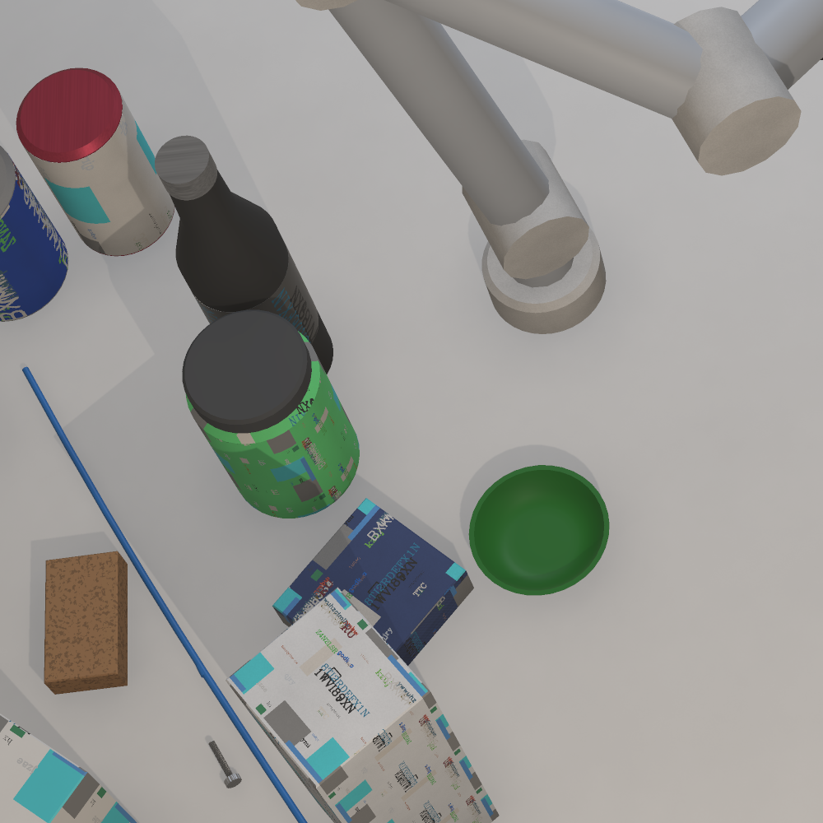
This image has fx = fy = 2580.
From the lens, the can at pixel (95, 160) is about 153 cm away.
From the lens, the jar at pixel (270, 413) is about 141 cm away.
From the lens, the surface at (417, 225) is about 160 cm away.
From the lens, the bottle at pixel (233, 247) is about 142 cm away.
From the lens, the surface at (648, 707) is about 143 cm away.
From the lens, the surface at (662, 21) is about 122 cm away.
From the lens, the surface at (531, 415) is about 152 cm away.
